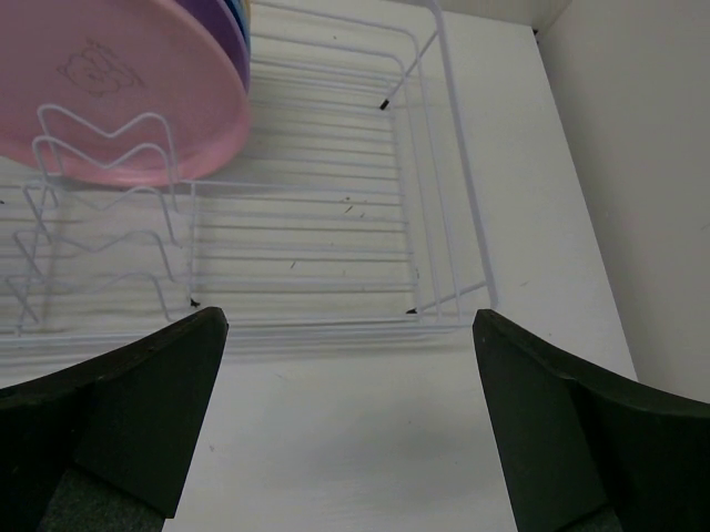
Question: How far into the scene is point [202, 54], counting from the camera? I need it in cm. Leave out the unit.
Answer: 25.5

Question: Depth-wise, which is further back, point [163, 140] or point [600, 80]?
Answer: point [600, 80]

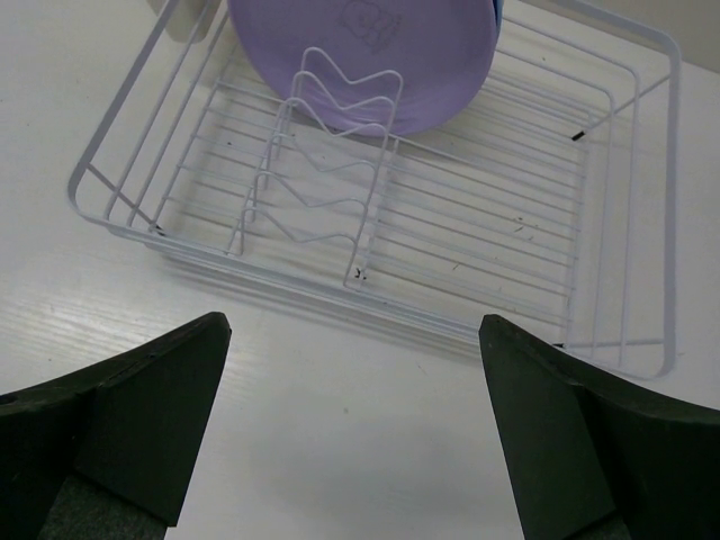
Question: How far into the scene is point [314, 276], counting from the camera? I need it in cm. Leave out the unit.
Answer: 38.1

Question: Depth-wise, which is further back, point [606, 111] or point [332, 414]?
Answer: point [606, 111]

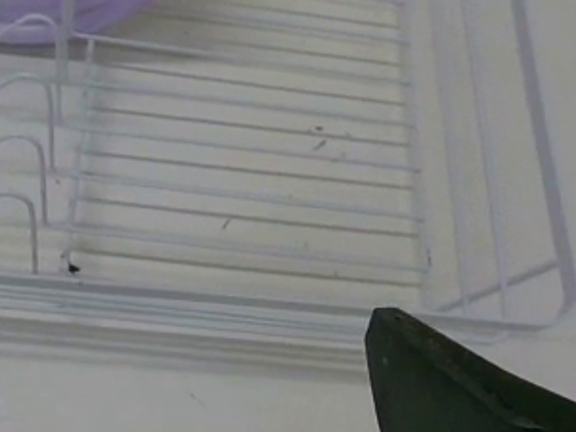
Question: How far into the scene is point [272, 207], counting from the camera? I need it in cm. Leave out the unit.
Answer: 43.2

